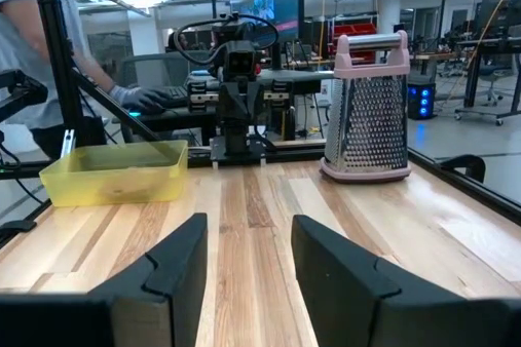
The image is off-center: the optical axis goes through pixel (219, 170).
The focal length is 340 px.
Where would the metal grater be in the camera's coordinate system (x right, y down, z forward)? Give x, y, z in cm.
Answer: 25.2, -10.0, 57.9
